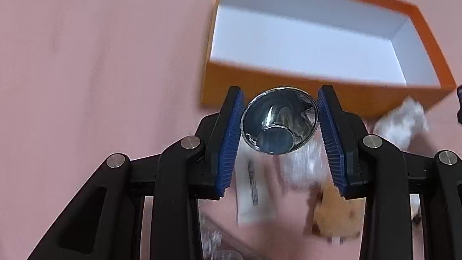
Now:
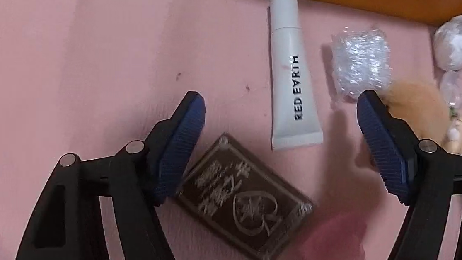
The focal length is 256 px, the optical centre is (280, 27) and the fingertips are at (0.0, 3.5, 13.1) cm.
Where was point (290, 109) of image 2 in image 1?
[249, 198]
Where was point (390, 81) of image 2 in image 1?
[325, 174]
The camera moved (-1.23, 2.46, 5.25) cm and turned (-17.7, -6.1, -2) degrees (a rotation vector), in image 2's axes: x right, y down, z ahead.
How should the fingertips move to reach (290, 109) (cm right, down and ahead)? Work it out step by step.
In image 1: (249, 198)
Lens distortion: too large to triangulate
Depth ≈ 12.5 cm
Right of the camera = (x - centre x) · depth / focal length = (290 - 280) · 12.5 / 256 = 0.5 cm
Down from the camera = (y - centre y) · depth / focal length = (109 - 27) · 12.5 / 256 = 4.0 cm
Offset = (right, down, depth) - fingertips = (0.5, 4.0, 12.5) - (0.0, 3.5, 13.1) = (0.5, 0.5, -0.6) cm
Between the fingers? yes
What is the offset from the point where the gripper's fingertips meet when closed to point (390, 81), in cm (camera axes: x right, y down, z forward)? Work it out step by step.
In image 1: (325, 174)
Lens distortion: too large to triangulate
Depth ≈ 13.0 cm
Right of the camera ≈ 6.1 cm
Down from the camera ≈ 3.0 cm
Offset = (right, down, depth) - fingertips = (6.1, 3.0, 13.0) - (0.0, 3.5, 13.1) = (6.1, -0.5, -0.1) cm
Between the fingers? no
